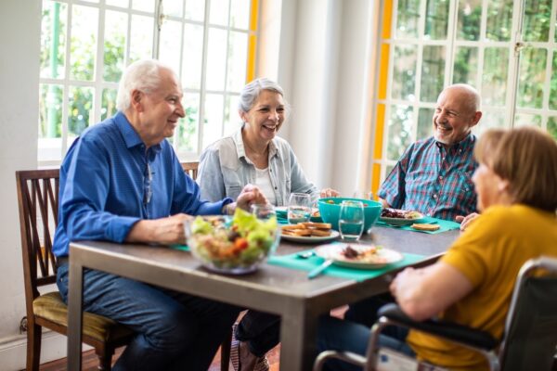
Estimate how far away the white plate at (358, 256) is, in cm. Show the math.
Edge pixels: (314, 249), (402, 258)
Physical span ≈ 24.6 cm
Span in pixels = √((402 − 314)² + (258 − 249)²) = 88 px
Focal length ≈ 720 px
Distance from the camera = focal length × physical span / span in pixels = 720 × 24.6 / 88 = 201.3 cm
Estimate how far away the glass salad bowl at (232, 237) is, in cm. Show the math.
Edge pixels: (186, 239), (280, 239)
Physical span ≈ 23.3 cm
Span in pixels = 280 − 186 = 94 px
Distance from the camera = focal length × physical span / span in pixels = 720 × 23.3 / 94 = 178.5 cm
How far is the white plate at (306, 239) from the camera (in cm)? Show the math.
Edge pixels: (281, 238), (339, 235)
Physical span ≈ 18.1 cm
Span in pixels = √((339 − 281)² + (238 − 235)²) = 58 px
Distance from the camera = focal length × physical span / span in pixels = 720 × 18.1 / 58 = 224.7 cm
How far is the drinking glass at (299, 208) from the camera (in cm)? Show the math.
Edge pixels: (296, 192), (296, 223)
Physical span ≈ 10.7 cm
Span in pixels = 223 − 192 = 31 px
Distance from the camera = focal length × physical span / span in pixels = 720 × 10.7 / 31 = 248.5 cm
